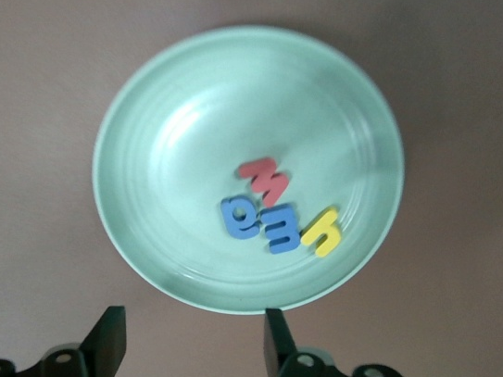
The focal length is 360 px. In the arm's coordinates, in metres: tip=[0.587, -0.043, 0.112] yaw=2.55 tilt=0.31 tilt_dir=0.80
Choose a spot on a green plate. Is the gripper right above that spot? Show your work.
Green plate: at (232, 97)
Where the gripper would land: (211, 223)
Error right in the picture ≈ 0.016 m
Error up in the picture ≈ 0.091 m
Picture right, in the arm's axes = (cos(yaw), sin(yaw)) = (cos(2.55), sin(2.55)) = (-0.830, 0.558)
Picture up, in the arm's axes = (-sin(yaw), cos(yaw)) = (-0.558, -0.830)
Move = error right · picture right + error up · picture up = 0.016 · (-0.830, 0.558) + 0.091 · (-0.558, -0.830) = (-0.064, -0.067) m
Goal = tip + move = (0.587, -0.043) + (-0.064, -0.067) = (0.523, -0.110) m
Distance to move = √((-0.064)² + (-0.067)²) = 0.093 m
Lined up (within 0.02 m)? 0.093 ≥ 0.02, so no
